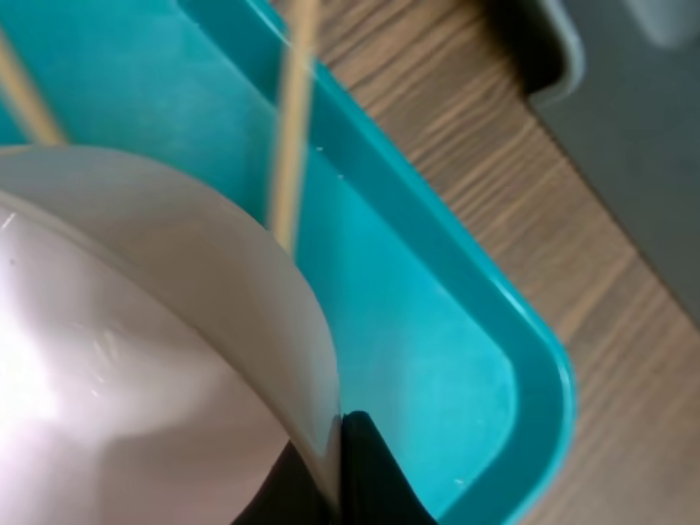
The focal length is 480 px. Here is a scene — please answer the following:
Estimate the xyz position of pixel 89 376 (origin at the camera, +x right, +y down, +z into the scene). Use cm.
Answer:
(-6.5, 2.9, 11.6)

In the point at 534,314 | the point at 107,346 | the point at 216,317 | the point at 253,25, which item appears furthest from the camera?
the point at 534,314

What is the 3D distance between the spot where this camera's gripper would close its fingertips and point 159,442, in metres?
0.055

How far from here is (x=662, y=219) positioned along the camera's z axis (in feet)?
0.561

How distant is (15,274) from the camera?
0.349 ft

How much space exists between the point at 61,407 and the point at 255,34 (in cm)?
11.4

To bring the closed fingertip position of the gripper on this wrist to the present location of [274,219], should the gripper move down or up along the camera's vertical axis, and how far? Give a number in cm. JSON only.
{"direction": "up", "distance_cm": 4.8}

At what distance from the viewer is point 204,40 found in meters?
0.140

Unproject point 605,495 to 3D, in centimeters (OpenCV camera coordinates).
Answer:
(11.5, 10.5, 21.4)

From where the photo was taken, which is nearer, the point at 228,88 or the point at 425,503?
the point at 228,88

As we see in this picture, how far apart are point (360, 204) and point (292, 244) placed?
27 millimetres

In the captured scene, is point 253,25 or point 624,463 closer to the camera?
point 253,25

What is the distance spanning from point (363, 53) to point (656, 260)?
5.59 inches

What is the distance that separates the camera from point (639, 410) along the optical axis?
0.210 metres

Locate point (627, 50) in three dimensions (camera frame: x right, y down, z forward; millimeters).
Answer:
(74, -57, 128)

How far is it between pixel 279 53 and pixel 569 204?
0.121 meters

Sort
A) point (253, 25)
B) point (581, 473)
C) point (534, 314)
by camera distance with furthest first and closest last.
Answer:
point (581, 473), point (534, 314), point (253, 25)

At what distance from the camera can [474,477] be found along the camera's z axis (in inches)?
7.52

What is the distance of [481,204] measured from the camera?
174 mm

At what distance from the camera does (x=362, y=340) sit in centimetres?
16.9

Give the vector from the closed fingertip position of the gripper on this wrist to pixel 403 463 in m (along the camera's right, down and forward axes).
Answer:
(0.024, 0.043, 0.086)

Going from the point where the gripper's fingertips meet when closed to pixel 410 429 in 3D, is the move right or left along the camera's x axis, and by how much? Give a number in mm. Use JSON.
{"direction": "right", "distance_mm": 26}

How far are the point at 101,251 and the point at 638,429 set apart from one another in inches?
9.19

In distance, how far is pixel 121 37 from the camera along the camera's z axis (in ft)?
0.440

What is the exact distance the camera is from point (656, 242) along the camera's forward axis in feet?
0.601

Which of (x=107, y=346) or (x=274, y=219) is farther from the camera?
(x=274, y=219)

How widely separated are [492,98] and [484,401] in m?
0.114
